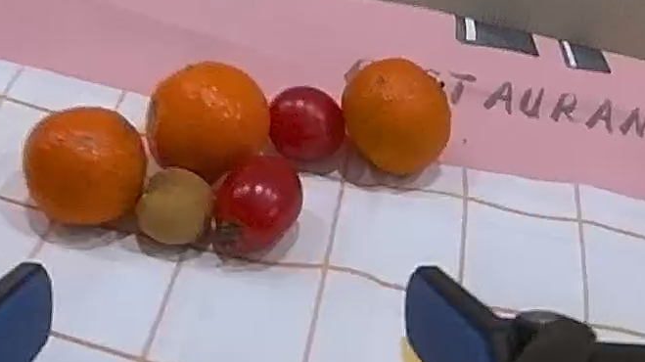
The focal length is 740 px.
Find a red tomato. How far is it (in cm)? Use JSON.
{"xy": [260, 193], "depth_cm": 23.9}
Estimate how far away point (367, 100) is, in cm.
26.8
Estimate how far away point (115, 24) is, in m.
0.33
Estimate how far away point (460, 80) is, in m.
0.32
